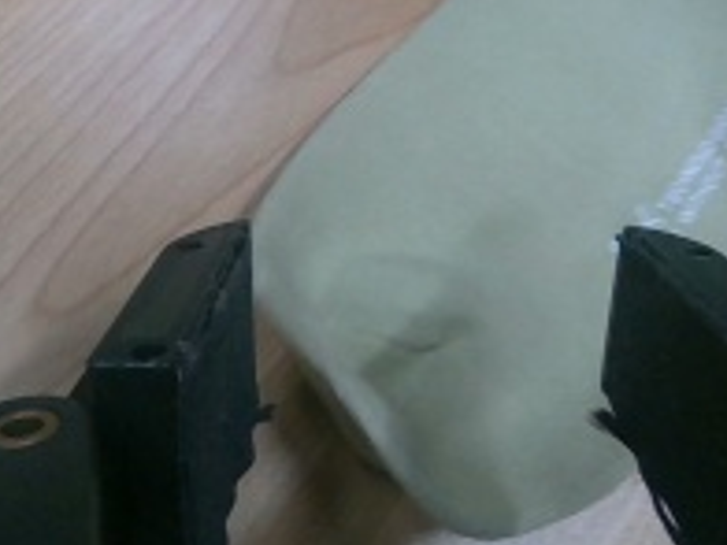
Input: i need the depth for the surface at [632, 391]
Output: 0.098 m
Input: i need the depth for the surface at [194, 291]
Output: 0.085 m
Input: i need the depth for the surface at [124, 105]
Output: 0.135 m
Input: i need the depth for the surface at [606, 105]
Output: 0.155 m
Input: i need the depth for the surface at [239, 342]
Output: 0.093 m
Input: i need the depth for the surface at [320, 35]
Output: 0.147 m
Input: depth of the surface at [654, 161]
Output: 0.153 m
